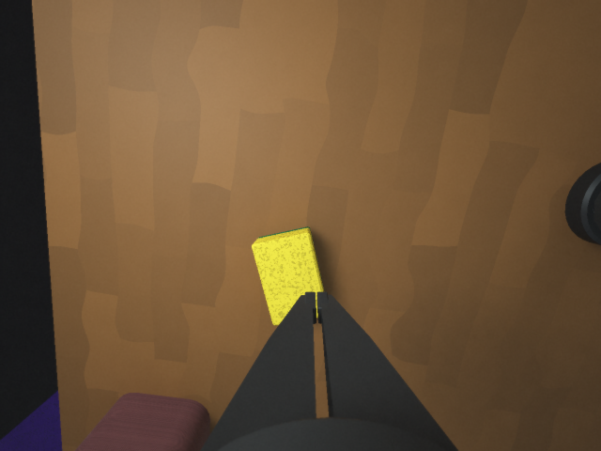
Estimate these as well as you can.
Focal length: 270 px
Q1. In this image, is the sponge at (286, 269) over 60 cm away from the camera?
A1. no

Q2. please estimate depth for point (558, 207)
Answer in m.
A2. 0.282 m

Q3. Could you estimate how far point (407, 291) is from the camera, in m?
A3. 0.308 m

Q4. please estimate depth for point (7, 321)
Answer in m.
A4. 0.486 m

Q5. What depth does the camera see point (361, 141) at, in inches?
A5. 10.9 in

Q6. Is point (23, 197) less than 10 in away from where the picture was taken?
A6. no

